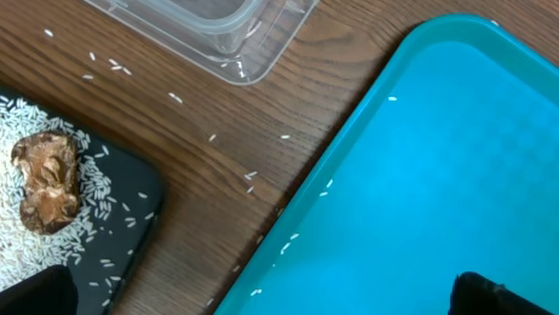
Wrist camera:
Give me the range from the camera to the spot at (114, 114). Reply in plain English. From the viewpoint of this photo, the spot at (114, 114) is 26.8 centimetres away.
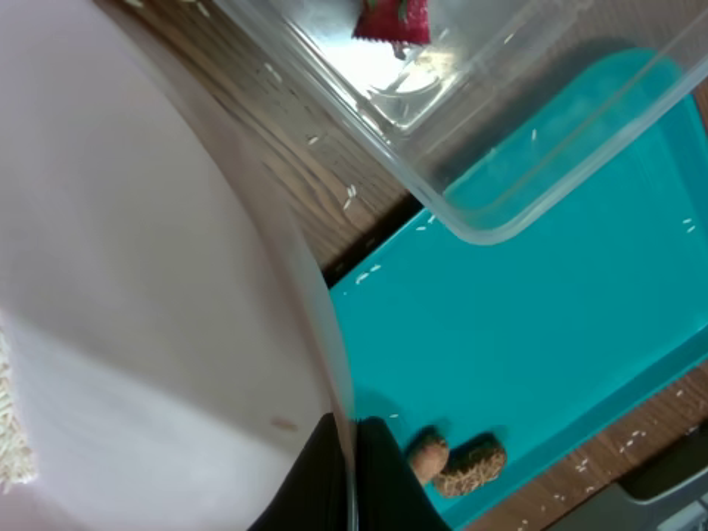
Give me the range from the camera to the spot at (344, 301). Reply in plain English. From the viewpoint of this photo, the spot at (344, 301) is 29.9 centimetres away.
